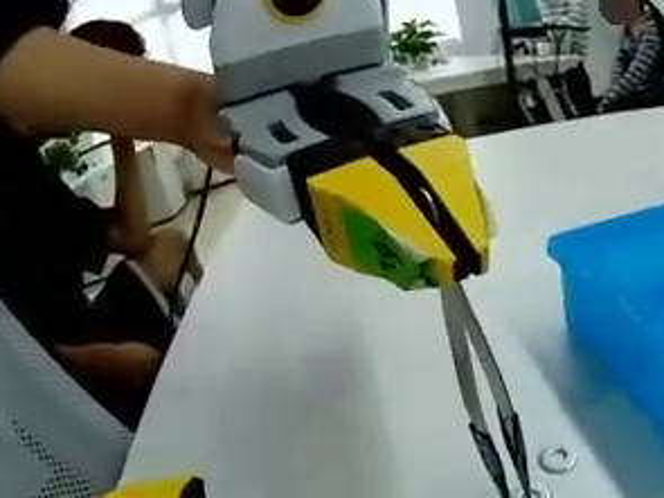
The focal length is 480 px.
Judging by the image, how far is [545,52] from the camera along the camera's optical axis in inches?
76.43

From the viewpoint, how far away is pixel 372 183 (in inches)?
5.14

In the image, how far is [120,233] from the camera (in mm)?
894

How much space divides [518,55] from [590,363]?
2.151m

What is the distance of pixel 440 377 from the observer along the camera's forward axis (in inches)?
9.19

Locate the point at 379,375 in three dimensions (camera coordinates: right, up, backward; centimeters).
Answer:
(2.4, -6.8, -25.0)

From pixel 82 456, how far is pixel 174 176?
4.376 metres

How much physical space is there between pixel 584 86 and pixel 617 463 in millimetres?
2404

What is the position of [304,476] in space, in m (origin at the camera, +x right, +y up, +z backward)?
(-0.016, -0.101, -0.198)

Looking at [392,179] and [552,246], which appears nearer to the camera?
[392,179]

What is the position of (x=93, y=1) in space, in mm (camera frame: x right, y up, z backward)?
(-2603, 2464, -3958)

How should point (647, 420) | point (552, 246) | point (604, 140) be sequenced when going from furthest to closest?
point (604, 140), point (552, 246), point (647, 420)

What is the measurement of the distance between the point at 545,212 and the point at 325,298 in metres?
0.201

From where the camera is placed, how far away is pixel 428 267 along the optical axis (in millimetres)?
111

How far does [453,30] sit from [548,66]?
2.312 m

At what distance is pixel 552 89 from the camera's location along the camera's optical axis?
2.050 m

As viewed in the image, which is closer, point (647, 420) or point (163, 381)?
point (647, 420)

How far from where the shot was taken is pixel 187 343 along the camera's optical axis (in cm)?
34.6

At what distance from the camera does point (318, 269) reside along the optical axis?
1.319 ft

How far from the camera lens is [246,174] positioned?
17.1cm

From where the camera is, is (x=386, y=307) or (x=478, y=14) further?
(x=478, y=14)

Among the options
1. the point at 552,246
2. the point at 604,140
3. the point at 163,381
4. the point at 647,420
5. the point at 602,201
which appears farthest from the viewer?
the point at 604,140

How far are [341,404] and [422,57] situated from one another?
3074 millimetres
